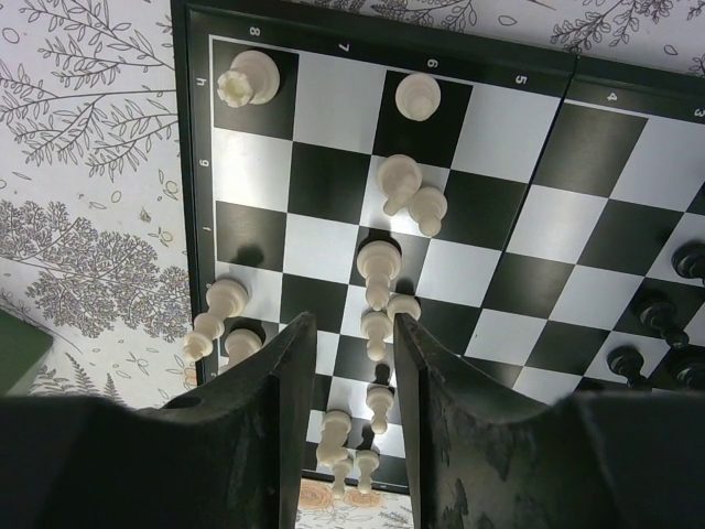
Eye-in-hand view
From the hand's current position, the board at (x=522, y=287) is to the right.
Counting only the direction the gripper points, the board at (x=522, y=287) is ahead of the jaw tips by 0.04m.
